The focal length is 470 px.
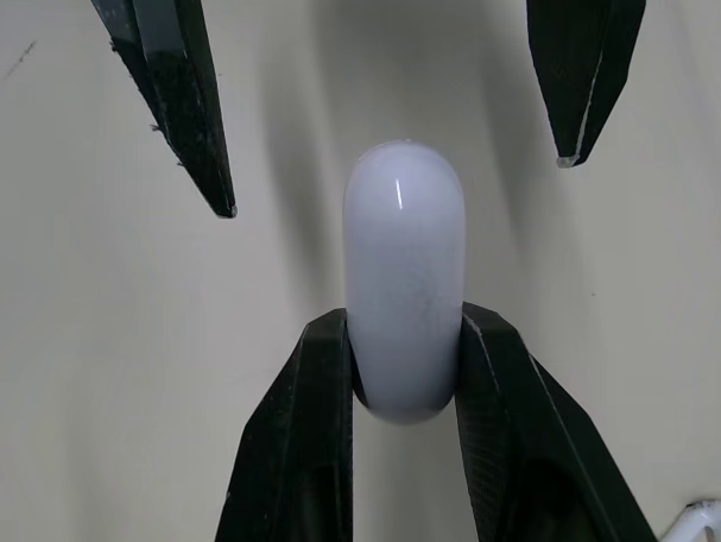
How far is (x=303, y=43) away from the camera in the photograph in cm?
17.7

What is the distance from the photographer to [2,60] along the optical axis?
171 millimetres

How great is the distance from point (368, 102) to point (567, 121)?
94mm

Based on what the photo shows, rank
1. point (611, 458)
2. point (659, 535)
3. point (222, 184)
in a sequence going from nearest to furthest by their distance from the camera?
1. point (611, 458)
2. point (222, 184)
3. point (659, 535)

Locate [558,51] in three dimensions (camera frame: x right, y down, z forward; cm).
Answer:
(4.2, -4.7, 9.8)

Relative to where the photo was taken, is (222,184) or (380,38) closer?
(222,184)

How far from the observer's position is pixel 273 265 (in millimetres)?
167

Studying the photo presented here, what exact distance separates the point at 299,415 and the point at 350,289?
0.90 inches

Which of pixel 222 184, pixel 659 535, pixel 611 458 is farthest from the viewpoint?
pixel 659 535

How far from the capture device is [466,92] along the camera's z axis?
0.178 metres

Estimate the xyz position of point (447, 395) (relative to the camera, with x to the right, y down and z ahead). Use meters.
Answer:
(0.015, 0.022, 0.082)

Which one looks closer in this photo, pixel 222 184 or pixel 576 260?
pixel 222 184

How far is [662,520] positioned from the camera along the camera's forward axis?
16.2 centimetres

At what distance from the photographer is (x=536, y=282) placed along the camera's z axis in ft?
0.565

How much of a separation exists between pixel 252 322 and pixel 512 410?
11.7cm

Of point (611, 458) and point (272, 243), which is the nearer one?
point (611, 458)

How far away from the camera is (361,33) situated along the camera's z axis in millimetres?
179

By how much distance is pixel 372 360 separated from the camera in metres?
0.078

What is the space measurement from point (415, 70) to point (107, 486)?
0.612ft

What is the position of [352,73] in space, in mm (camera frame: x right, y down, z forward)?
(-3, -76, 177)

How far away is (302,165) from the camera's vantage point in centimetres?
17.2

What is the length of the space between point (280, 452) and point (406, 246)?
0.113ft
